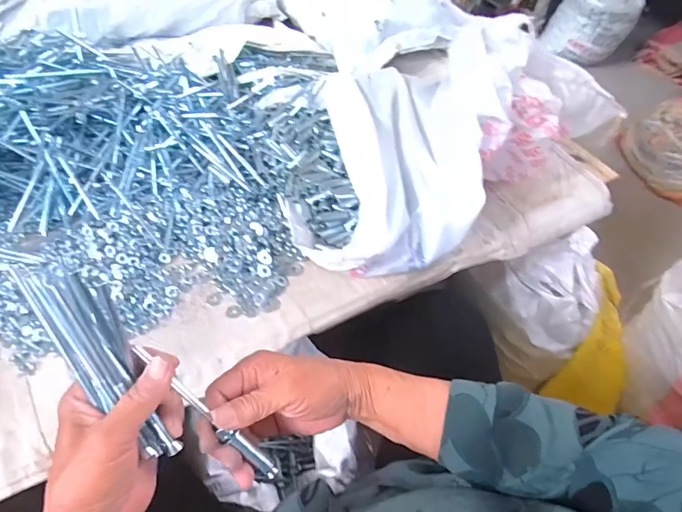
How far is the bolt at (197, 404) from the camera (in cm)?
31.0
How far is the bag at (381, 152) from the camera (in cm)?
64.6
